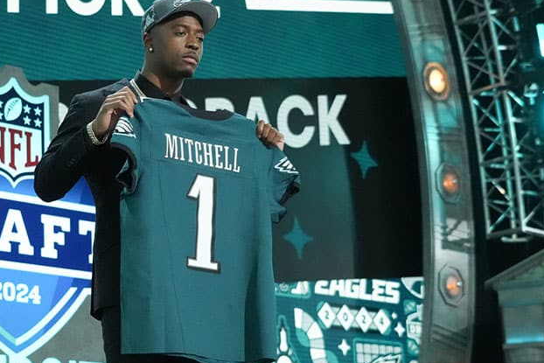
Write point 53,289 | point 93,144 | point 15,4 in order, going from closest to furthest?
1. point 93,144
2. point 53,289
3. point 15,4

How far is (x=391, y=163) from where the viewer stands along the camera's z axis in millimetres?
9550

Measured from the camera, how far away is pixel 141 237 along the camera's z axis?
2114 millimetres

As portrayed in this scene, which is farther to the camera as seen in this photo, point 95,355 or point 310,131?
point 310,131

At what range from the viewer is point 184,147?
2238 millimetres

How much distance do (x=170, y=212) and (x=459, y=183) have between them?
7.42 meters

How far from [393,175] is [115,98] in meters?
7.53

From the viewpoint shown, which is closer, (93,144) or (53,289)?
(93,144)

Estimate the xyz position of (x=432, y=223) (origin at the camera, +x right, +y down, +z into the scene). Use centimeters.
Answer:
(120, 32, 927)

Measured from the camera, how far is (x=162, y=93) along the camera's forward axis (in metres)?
2.30

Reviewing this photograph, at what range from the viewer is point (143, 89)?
2.29m

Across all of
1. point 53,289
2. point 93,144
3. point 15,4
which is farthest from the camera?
point 15,4

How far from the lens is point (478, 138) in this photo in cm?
928

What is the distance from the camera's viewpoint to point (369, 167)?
9.49 meters

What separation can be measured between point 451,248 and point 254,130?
703 centimetres

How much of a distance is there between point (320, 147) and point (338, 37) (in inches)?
34.7

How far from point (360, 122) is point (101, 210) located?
24.2ft

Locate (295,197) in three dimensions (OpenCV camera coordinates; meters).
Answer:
(0.17, 0.12, 9.09)

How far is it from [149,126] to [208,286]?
307 millimetres

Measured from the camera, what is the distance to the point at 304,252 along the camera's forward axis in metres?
9.09

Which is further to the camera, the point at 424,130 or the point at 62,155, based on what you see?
the point at 424,130

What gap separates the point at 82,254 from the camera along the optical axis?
4495 mm

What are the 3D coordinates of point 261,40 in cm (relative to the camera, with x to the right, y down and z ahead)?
(-8, -106, 930)
